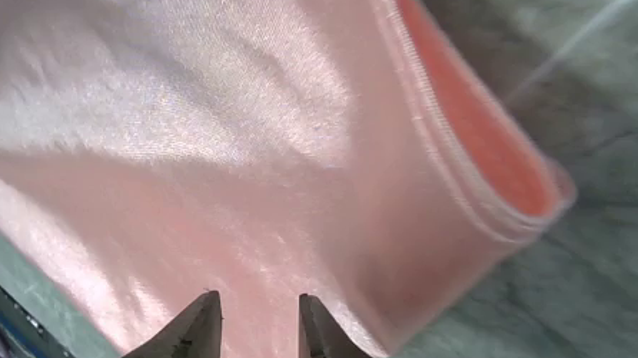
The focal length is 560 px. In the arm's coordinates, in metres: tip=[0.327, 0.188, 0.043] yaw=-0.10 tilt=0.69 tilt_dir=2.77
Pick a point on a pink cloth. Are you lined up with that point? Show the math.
Pink cloth: pixel (213, 99)
Spot straight below the gripper: (316, 256)
Error right in the picture: about -0.036 m
Error up in the picture: about 0.039 m
Picture right, in the arm's axes = (cos(yaw), sin(yaw)) = (cos(-0.10), sin(-0.10)) = (0.995, -0.100)
Picture up, in the arm's axes = (-sin(yaw), cos(yaw)) = (0.100, 0.995)
Move = error right * picture right + error up * picture up = -0.036 * (0.995, -0.100) + 0.039 * (0.100, 0.995) = (-0.032, 0.042) m
Target = tip + move = (0.327, 0.188) + (-0.032, 0.042) = (0.295, 0.230) m
Length of the move = sqrt((-0.032)^2 + 0.042^2) = 0.053 m
Lined up (within 0.02 m)? 0.053 >= 0.02, so no
